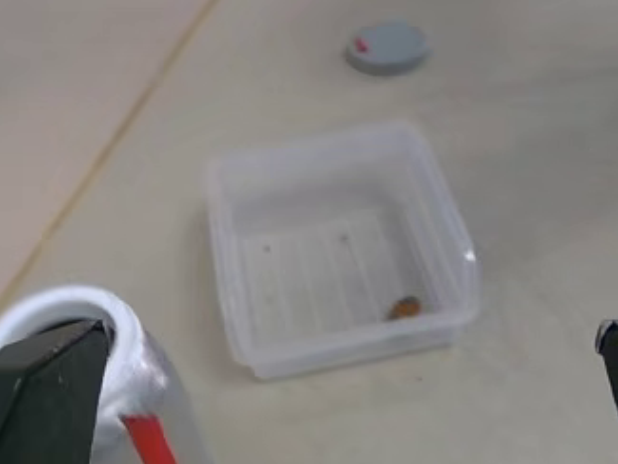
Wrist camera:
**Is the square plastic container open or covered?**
open at the top

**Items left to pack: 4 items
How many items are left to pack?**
4 items

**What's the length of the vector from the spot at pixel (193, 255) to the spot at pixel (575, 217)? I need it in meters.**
about 0.169 m

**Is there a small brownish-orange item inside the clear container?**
Yes, there is a small brownish-orange item in the container.

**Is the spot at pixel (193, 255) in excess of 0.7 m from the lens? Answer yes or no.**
no

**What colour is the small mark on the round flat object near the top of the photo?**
The mark is red.

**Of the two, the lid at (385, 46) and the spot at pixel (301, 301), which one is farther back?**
the lid at (385, 46)

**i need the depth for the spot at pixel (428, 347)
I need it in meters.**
about 0.292 m

